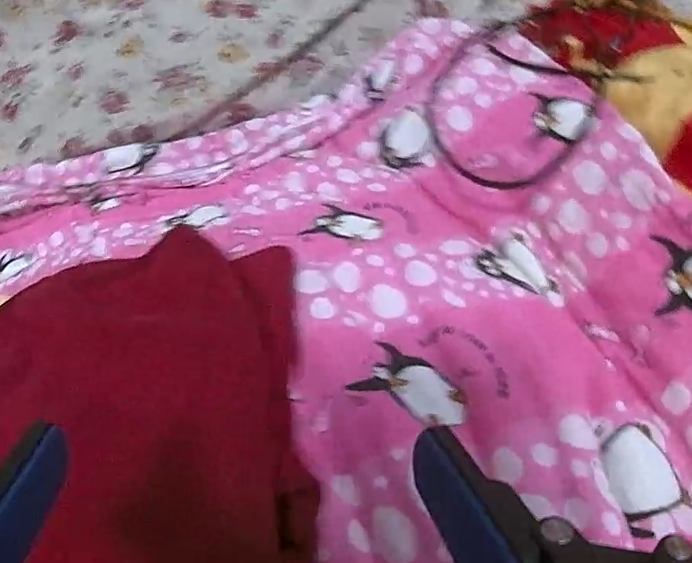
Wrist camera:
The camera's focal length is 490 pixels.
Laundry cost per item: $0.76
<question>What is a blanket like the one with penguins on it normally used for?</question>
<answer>Keeping warm in bed</answer>
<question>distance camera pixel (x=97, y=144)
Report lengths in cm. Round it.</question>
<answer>37 centimeters</answer>
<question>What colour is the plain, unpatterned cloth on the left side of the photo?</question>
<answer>Dark red</answer>
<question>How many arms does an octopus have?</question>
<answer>An octopus has eight arms.</answer>
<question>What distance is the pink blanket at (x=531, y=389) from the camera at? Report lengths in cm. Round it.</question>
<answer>18 centimeters</answer>
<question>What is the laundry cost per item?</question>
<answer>The laundry cost per item is $0.76.</answer>
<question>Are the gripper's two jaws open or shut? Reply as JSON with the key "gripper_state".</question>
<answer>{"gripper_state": "open"}</answer>
